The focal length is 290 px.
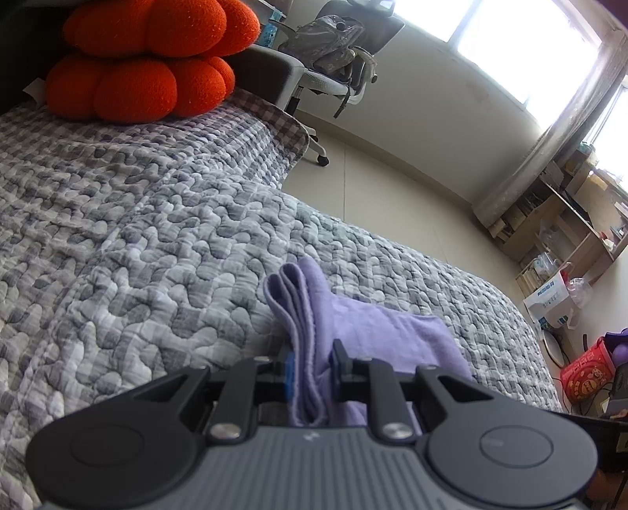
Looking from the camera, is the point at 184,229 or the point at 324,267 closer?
the point at 184,229

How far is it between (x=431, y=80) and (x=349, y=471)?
2.283 m

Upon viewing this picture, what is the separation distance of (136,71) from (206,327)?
0.392m

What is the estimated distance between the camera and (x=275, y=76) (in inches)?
21.09

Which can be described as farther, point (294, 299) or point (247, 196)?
point (247, 196)

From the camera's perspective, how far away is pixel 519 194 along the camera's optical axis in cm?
181.0

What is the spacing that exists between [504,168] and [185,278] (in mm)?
2571

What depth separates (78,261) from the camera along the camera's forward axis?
177 mm

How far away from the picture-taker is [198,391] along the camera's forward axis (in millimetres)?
78

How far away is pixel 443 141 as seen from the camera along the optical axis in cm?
189.9

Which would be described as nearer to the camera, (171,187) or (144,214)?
(144,214)

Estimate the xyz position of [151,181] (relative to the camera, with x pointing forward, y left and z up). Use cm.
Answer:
(26.5, 16.8, 10.0)

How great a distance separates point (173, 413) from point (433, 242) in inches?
62.91

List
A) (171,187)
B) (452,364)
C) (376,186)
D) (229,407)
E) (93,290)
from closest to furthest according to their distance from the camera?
1. (229,407)
2. (93,290)
3. (452,364)
4. (171,187)
5. (376,186)

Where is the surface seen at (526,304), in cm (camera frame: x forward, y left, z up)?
(153.4, -140.1, -18.1)

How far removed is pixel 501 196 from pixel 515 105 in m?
0.778

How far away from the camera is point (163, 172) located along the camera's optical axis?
0.910 ft

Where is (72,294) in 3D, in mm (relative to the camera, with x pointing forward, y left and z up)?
(149, 160, -12)

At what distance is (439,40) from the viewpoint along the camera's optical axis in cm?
139.9

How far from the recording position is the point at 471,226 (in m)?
2.022

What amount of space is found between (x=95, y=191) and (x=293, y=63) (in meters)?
0.535

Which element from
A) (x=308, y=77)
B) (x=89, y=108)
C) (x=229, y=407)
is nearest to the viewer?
(x=229, y=407)

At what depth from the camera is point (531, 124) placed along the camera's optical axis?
5.328ft
